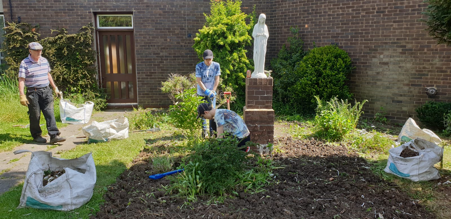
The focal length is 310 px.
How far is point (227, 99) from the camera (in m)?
6.139
